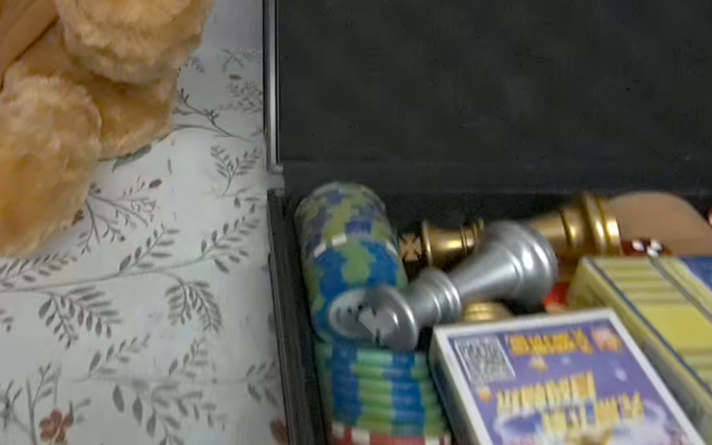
[INFO] 3D distance between pixel (489, 234) and pixel (197, 408): 0.126m
[INFO] pixel (283, 325) depth value: 0.216m
[INFO] d(pixel (377, 260), pixel (283, 325)): 0.041m
[INFO] camera depth of pixel (130, 399): 0.219m
